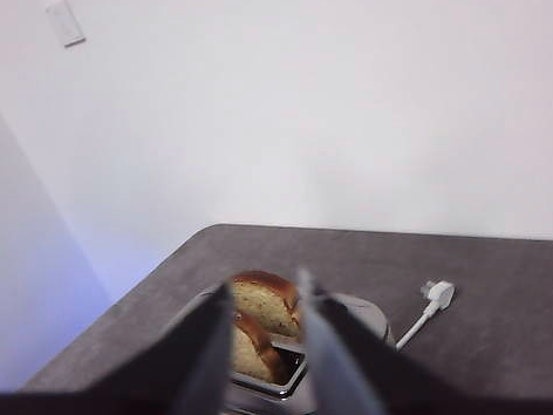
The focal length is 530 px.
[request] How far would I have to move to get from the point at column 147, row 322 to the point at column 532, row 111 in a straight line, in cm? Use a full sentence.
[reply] The point at column 532, row 111 lies at a distance from the point at column 147, row 322 of about 69.5 cm.
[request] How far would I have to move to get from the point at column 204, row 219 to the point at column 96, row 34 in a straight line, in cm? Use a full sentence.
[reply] The point at column 96, row 34 lies at a distance from the point at column 204, row 219 of about 43.9 cm.
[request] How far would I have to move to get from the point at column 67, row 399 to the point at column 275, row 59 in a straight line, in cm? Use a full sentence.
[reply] The point at column 275, row 59 lies at a distance from the point at column 67, row 399 of about 83.1 cm.
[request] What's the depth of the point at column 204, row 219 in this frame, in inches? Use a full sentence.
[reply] Seen from the camera, the point at column 204, row 219 lies at a depth of 46.2 in.
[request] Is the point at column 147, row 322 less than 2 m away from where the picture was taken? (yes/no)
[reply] yes
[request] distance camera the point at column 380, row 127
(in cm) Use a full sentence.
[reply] The point at column 380, row 127 sits 82.2 cm from the camera.
